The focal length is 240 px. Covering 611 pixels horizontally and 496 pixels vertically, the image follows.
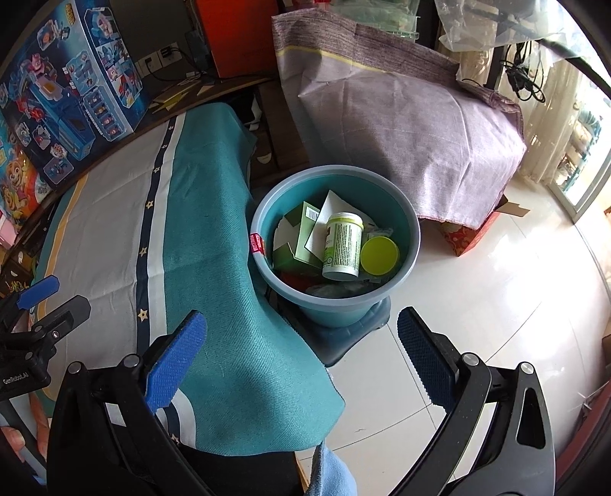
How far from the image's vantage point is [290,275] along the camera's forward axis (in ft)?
1.200

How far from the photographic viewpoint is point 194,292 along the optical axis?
0.229 m

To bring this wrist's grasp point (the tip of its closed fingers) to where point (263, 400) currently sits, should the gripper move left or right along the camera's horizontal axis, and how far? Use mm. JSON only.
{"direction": "left", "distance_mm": 38}

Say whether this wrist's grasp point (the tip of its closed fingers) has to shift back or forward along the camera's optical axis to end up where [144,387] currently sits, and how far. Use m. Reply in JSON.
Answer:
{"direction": "back", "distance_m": 0.075}

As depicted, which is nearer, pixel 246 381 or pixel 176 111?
pixel 246 381

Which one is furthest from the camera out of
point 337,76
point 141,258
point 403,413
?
point 403,413

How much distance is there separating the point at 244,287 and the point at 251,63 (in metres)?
0.607

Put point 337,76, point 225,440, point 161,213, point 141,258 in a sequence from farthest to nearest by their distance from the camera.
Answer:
point 337,76, point 161,213, point 141,258, point 225,440

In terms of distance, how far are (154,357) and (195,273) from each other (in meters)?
0.186

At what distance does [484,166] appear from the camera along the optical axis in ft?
1.122

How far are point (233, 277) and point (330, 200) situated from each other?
0.225 metres

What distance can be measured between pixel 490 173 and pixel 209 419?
24.95 inches

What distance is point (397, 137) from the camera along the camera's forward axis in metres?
0.348

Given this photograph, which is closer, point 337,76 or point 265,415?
point 265,415

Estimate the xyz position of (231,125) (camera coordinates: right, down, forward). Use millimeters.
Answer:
(-173, -294, 503)

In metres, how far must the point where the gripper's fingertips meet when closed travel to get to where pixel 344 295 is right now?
0.222

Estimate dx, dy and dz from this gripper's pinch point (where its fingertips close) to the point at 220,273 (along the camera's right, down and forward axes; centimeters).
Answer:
(-8.8, -0.7, 10.8)

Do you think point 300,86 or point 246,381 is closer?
point 246,381

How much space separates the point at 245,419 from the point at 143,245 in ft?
0.833

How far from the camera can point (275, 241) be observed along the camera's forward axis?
367 millimetres

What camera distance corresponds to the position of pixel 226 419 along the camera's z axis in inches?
7.24

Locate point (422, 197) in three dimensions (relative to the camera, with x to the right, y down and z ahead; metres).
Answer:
(0.192, -0.077, 0.335)

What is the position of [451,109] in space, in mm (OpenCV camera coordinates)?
(301, -275, 344)

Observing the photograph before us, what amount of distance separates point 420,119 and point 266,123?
0.432m

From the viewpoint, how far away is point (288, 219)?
388 mm

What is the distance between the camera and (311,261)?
330mm

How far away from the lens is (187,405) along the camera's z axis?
19.2cm
